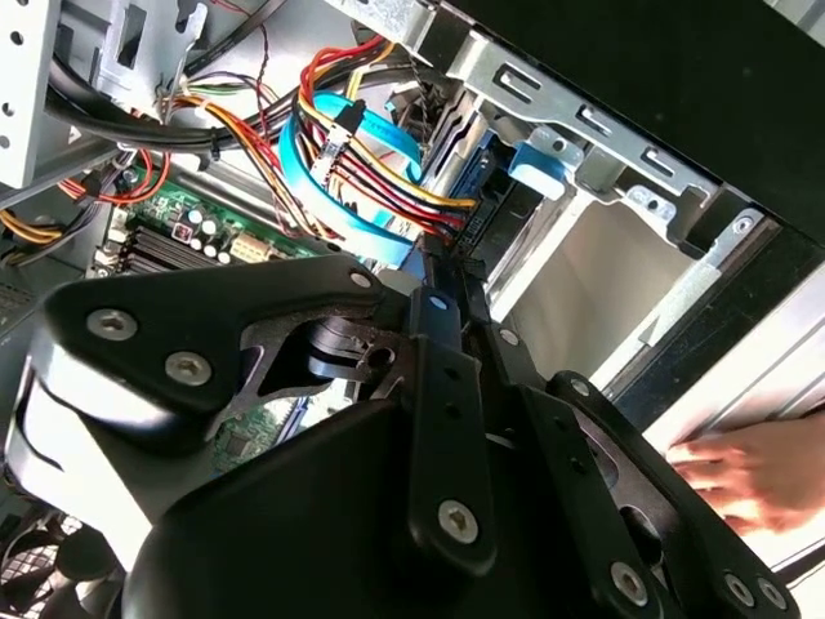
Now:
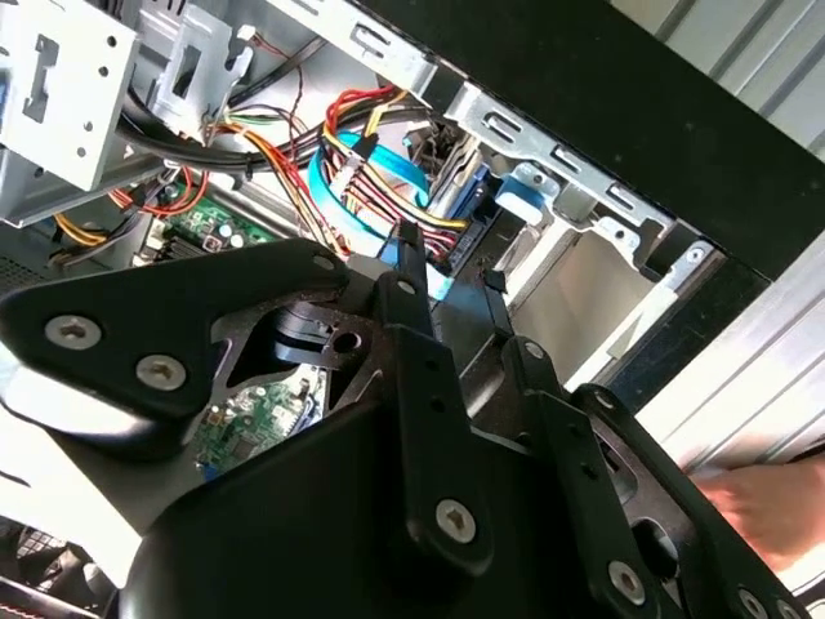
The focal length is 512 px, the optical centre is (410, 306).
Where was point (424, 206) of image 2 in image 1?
[417, 181]
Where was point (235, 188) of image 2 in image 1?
[201, 169]
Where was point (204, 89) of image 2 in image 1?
[154, 57]
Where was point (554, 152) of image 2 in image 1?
[581, 113]
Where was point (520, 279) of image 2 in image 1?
[537, 262]
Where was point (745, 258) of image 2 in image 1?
[803, 226]
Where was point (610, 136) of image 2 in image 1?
[649, 89]
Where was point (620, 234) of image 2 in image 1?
[653, 204]
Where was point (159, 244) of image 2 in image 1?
[122, 236]
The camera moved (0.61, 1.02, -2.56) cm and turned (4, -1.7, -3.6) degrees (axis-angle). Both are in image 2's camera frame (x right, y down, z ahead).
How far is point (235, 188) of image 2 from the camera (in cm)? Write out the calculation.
In image 1: (201, 169)
Lens distortion: small
Without the rotation = (201, 169) rotated by (-4, 1.7, 3.6) degrees = (229, 196)
Shift in y = 196 − 188 = 8 px, too small to triangulate
Estimated depth ≈ 34.2 cm
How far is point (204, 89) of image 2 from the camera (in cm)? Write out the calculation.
In image 1: (154, 57)
Lens distortion: small
Without the rotation = (154, 57) rotated by (-4, 1.7, 3.6) degrees = (195, 89)
Shift in x = 195 − 204 = -9 px, too small to triangulate
Estimated depth ≈ 26.5 cm
